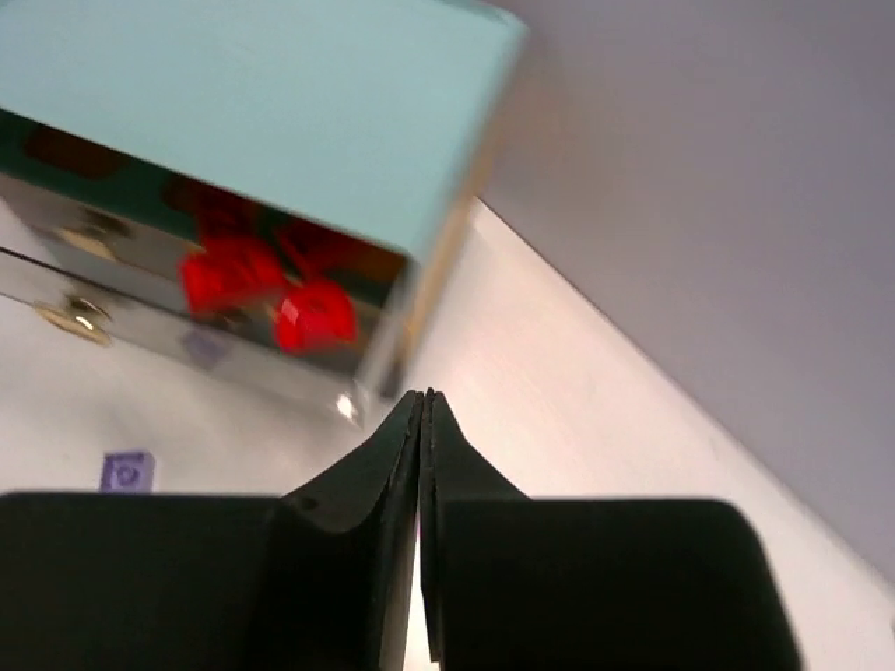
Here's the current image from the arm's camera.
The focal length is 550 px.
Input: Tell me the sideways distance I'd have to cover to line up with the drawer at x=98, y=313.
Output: Measured left/right from the fingertips, the drawer at x=98, y=313 sits 7.4 in to the left.
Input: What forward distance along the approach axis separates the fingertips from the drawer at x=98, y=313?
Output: Ignoring sideways offset, the drawer at x=98, y=313 is ahead of the fingertips along the gripper's axis by 4.7 in.
